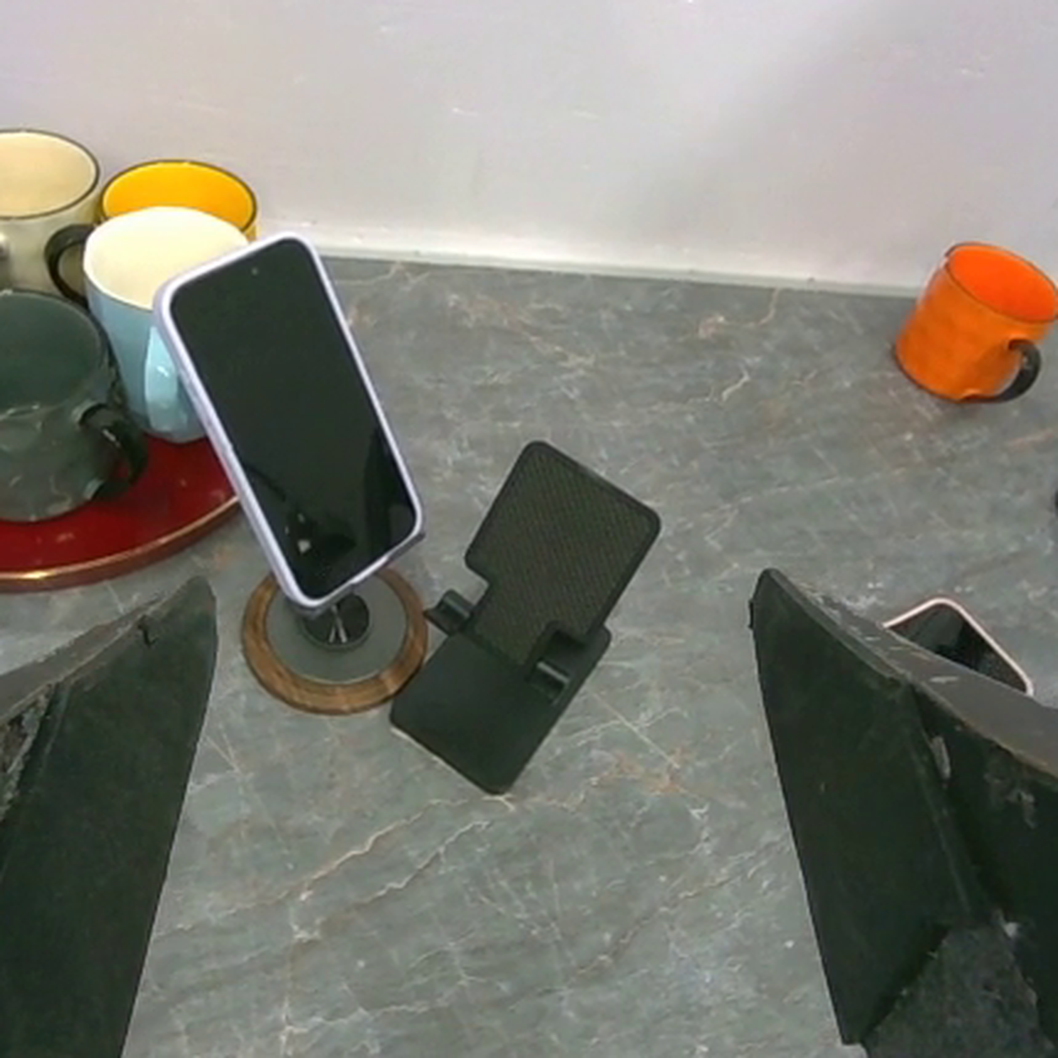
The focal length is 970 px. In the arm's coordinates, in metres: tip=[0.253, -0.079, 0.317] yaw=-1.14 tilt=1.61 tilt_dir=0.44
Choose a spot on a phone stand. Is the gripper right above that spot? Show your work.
Phone stand: at (562, 544)
Going straight down, the gripper lands at: (349, 1049)
Offset right in the picture ≈ 0.067 m
Offset up in the picture ≈ 0.172 m
Picture right, in the arm's axes = (cos(yaw), sin(yaw)) = (cos(-1.14), sin(-1.14)) = (0.418, -0.909)
Picture up, in the arm's axes = (-sin(yaw), cos(yaw)) = (0.909, 0.418)
Move = offset right × picture right + offset up × picture up = 0.067 × (0.418, -0.909) + 0.172 × (0.909, 0.418) = (0.184, 0.011) m
Target = tip + move = (0.253, -0.079) + (0.184, 0.011) = (0.437, -0.068) m
Distance to move = √(0.184² + 0.011²) = 0.184 m
Lined up (within 0.02 m)? 0.184 ≥ 0.02, so no
